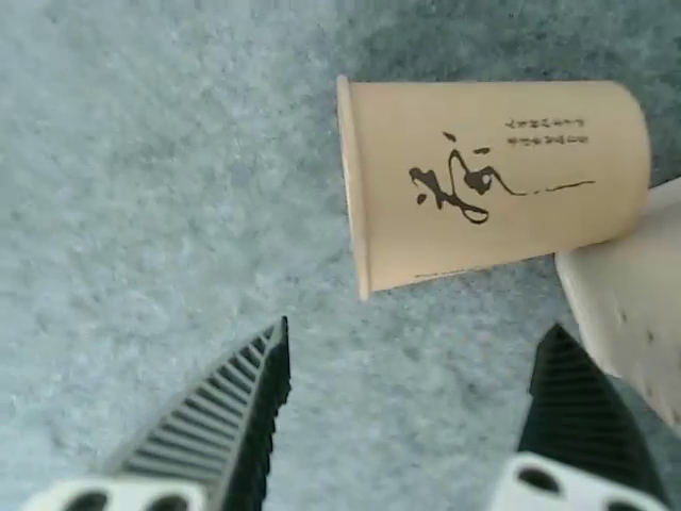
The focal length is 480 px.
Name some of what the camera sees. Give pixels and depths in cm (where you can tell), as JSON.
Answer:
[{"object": "beige basket", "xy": [627, 310]}, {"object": "paper cup", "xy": [496, 180], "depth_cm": 12.5}]

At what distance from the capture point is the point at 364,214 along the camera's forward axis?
0.395 ft

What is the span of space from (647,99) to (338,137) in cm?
11.6

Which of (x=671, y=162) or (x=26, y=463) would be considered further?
(x=26, y=463)

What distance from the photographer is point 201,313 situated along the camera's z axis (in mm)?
218

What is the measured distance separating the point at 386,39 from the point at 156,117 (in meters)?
0.10

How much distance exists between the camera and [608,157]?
0.428 feet

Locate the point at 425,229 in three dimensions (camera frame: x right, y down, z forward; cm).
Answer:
(2.3, -0.7, 12.4)

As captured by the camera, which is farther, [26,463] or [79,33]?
[26,463]

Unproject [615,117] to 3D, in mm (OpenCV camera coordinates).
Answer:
(77, -38, 132)

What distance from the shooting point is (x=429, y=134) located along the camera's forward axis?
0.400 ft

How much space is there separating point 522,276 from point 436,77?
0.09 meters

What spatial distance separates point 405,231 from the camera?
123 millimetres

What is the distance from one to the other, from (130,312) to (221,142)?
0.09 meters

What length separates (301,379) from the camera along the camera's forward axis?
0.713 feet

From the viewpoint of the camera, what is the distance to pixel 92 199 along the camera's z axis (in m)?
0.21

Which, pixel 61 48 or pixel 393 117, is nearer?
pixel 393 117

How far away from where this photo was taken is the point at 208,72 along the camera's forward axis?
19.8 cm
